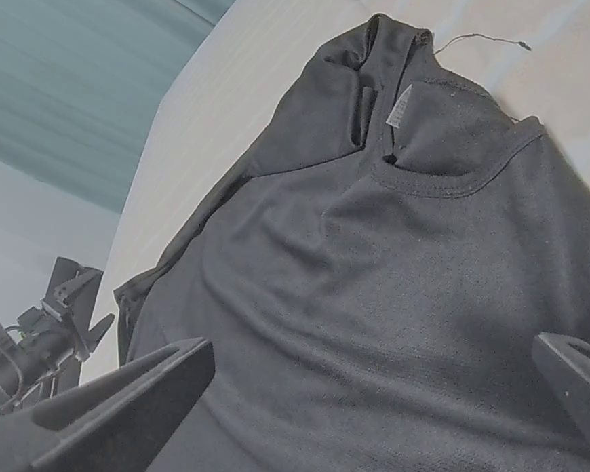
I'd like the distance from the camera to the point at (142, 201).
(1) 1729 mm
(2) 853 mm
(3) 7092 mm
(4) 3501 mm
2
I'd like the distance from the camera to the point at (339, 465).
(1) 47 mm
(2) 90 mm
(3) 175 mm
3
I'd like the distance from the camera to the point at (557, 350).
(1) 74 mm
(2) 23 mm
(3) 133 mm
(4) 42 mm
1
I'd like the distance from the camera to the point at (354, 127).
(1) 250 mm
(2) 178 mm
1
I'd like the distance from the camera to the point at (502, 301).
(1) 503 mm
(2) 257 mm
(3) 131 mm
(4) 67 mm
3
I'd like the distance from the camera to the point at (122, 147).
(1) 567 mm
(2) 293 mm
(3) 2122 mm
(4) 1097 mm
3
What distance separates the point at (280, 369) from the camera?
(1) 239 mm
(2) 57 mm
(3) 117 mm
1
